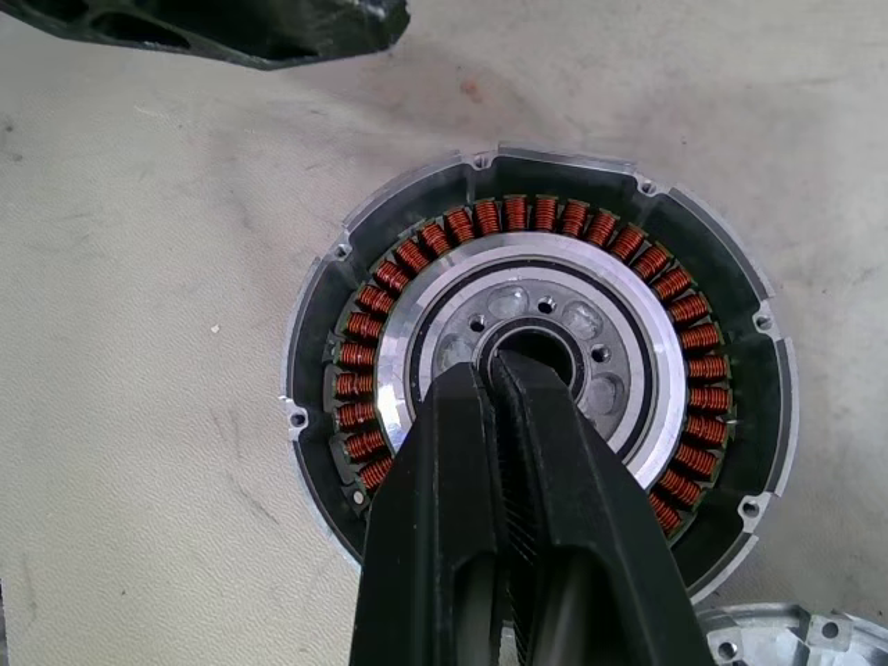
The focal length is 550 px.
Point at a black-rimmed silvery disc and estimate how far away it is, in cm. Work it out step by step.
Pixel: (580, 264)
Opposite edges: (289, 337), (795, 395)
Size in pixels = sqrt((795 - 289)^2 + (395 - 337)^2) = 509 px
Real size ≈ 9.8 cm
Distance from the camera = focal length * real size / size in pixels = 550 * 9.8 / 509 = 10.6 cm
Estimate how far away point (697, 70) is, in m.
0.149
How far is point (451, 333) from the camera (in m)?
0.113
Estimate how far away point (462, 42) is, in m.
0.158
